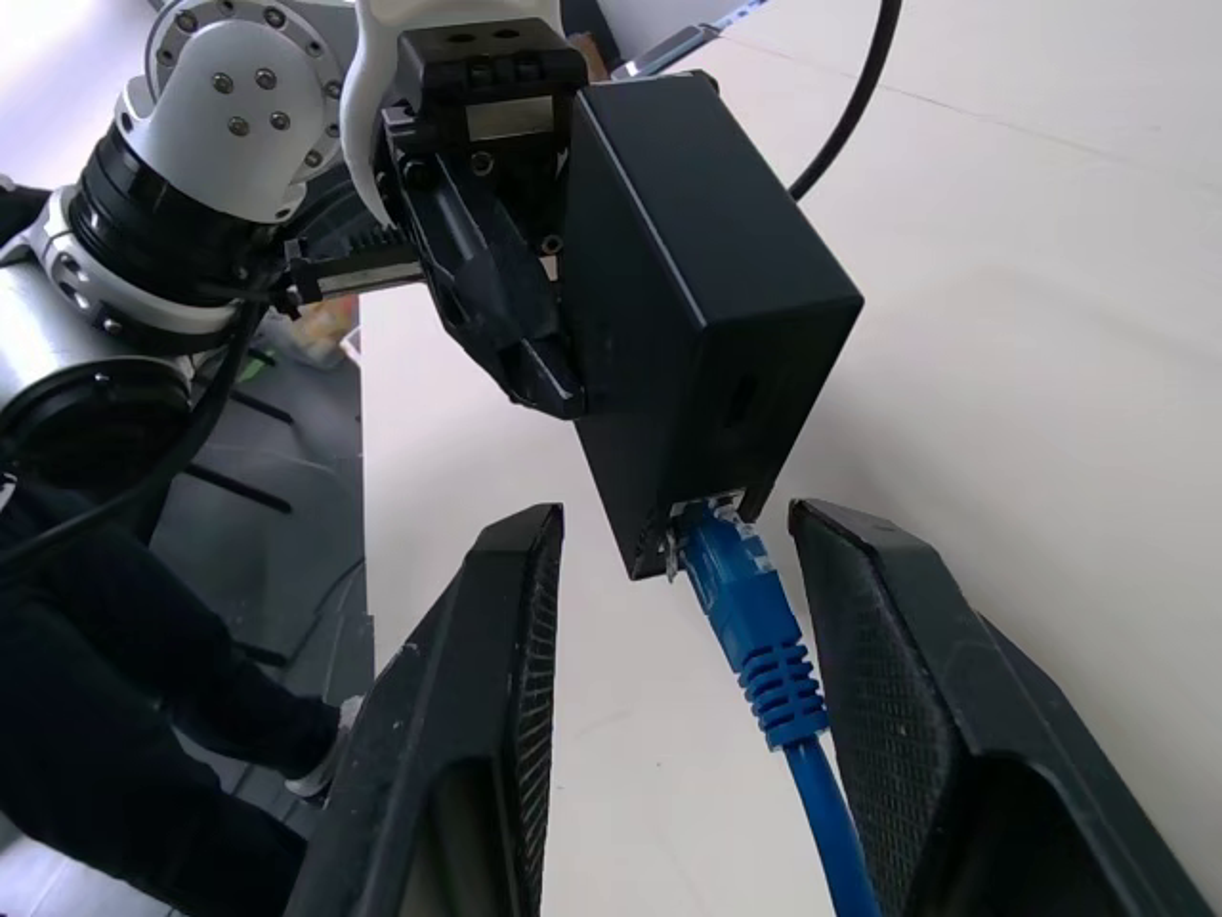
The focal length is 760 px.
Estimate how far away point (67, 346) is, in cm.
24.1
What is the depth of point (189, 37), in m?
0.190
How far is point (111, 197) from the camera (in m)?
0.221
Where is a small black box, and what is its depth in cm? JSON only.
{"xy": [711, 306], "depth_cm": 8.0}
